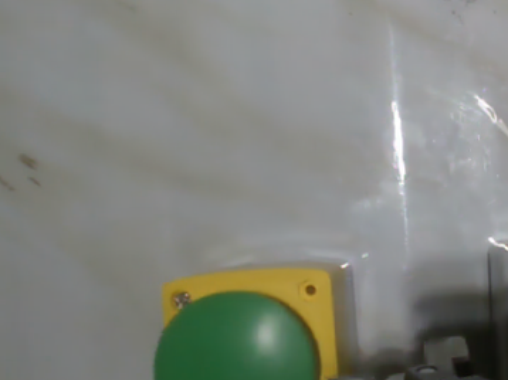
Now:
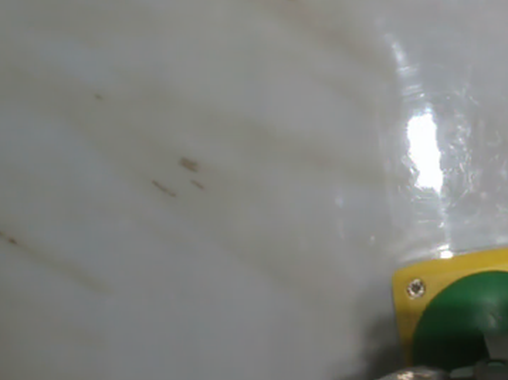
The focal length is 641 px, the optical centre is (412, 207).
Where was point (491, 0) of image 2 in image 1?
[324, 24]
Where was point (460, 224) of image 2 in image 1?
[277, 236]
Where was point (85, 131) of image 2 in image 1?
out of view
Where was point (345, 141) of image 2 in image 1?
[175, 149]
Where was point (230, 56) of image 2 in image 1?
[73, 60]
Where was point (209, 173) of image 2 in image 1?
[45, 171]
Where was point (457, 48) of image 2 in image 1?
[288, 68]
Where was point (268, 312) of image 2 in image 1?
[91, 306]
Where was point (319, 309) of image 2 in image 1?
[138, 307]
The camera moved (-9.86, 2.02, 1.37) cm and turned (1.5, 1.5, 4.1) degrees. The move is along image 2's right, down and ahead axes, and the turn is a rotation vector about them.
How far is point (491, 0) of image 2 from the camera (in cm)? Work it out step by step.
In image 1: (324, 24)
Lens distortion: small
Without the rotation = (324, 24) rotated by (-1.5, -1.5, -4.1) degrees = (295, 49)
Parallax in x = 295 - 491 = -196 px
Pixels from centre = 295 - 412 = -117 px
Depth = (focal length * move right - pixels from centre * move ahead) / parallax = (641 * (-9.86) - (-117) * 1.37) / (-196) = (-6320.26 - (-160.29)) / (-196) = -6159.97 / (-196) = 31.4 cm
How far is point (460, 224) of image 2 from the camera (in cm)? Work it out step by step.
In image 1: (277, 236)
Lens distortion: small
Without the rotation = (277, 236) rotated by (-1.5, -1.5, -4.1) degrees = (262, 263)
Parallax in x = 262 - 460 = -198 px
Pixels from centre = 262 - 412 = -150 px
Depth = (focal length * move right - pixels from centre * move ahead) / parallax = (641 * (-9.86) - (-150) * 1.37) / (-198) = (-6320.26 - (-205.5)) / (-198) = -6114.76 / (-198) = 30.9 cm
